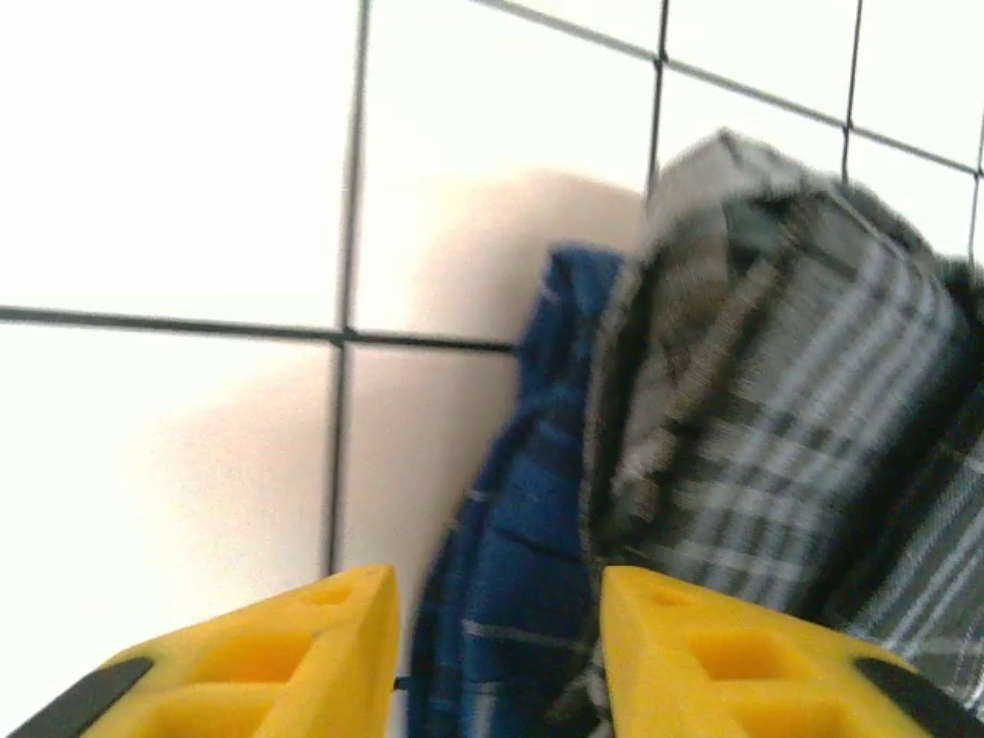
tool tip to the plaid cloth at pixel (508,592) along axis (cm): 3.9
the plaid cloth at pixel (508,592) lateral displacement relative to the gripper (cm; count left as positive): -0.3
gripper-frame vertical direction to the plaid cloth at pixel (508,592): down
